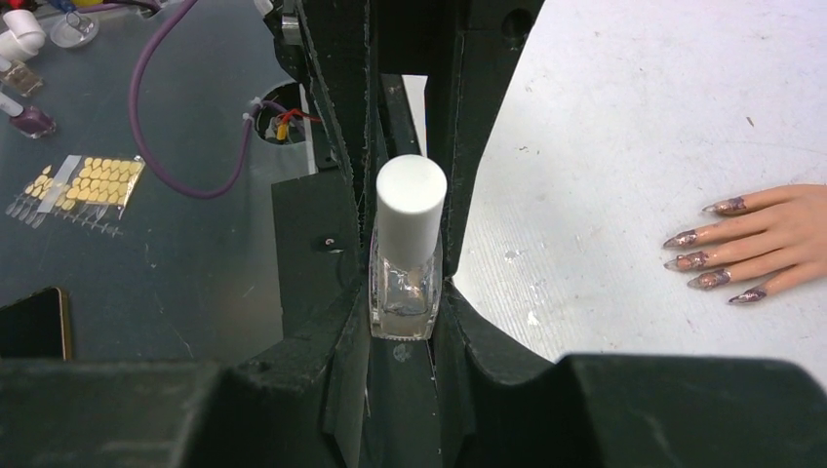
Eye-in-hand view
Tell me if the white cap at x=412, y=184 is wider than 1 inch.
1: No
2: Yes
1
